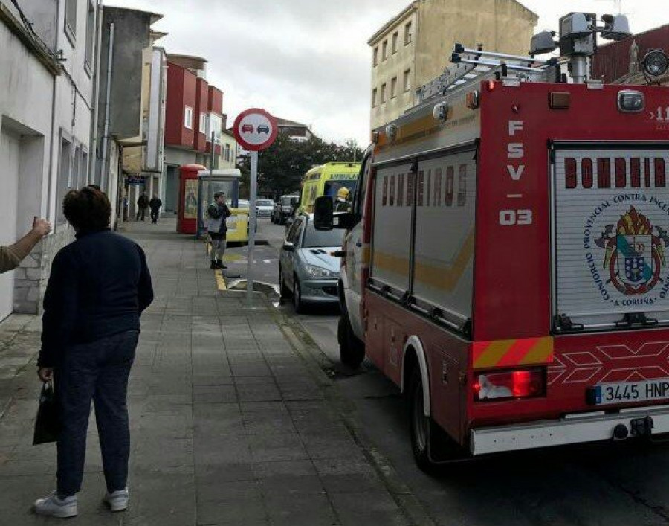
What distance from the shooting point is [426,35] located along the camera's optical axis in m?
52.7

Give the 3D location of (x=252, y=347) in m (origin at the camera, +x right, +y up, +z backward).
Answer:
(-0.97, -0.99, -9.02)

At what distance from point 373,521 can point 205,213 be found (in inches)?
907

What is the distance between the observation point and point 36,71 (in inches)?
383

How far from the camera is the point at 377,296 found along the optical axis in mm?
6270

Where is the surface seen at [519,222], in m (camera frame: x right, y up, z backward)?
(0.99, 0.21, -4.08)

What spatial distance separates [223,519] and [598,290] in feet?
7.90

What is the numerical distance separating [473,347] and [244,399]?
122 inches

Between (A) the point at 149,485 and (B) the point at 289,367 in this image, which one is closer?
(A) the point at 149,485

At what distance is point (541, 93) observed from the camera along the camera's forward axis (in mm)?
4109

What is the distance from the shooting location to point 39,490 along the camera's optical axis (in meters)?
4.43

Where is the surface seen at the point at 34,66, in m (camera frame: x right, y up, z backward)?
(-3.76, 2.46, -9.55)

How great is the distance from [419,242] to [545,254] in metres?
1.16

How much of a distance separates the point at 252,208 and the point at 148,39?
31.3 feet

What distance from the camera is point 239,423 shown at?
19.5 feet

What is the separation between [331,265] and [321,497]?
775cm

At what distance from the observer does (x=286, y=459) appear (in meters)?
5.13

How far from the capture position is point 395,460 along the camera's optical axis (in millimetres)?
5375

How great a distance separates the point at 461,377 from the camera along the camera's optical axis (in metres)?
4.18

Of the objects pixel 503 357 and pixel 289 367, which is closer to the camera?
pixel 503 357

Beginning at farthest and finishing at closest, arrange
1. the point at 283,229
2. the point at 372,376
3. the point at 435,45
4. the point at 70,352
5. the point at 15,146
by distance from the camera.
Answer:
the point at 435,45
the point at 283,229
the point at 15,146
the point at 372,376
the point at 70,352

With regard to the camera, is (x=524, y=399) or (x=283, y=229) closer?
(x=524, y=399)

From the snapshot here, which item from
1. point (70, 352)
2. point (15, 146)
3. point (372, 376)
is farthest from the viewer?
point (15, 146)
